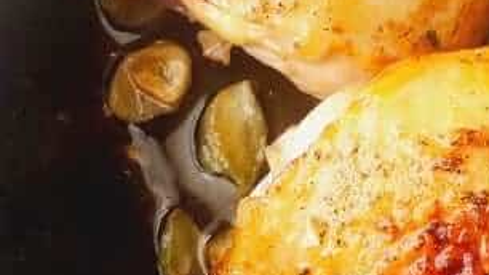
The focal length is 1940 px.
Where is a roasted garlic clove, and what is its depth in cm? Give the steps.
Pixel: (234, 135)
Edge pixels: (234, 85), (243, 192)
Size in pixels = sqrt((243 - 234)^2 + (192 - 85)^2) = 107 px
Real size: about 2.1 cm
Depth = focal length * real size / size in pixels = 1940 * 2.1 / 107 = 38.1 cm
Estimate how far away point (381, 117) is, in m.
0.334
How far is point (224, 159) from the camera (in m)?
0.378
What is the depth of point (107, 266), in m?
0.366
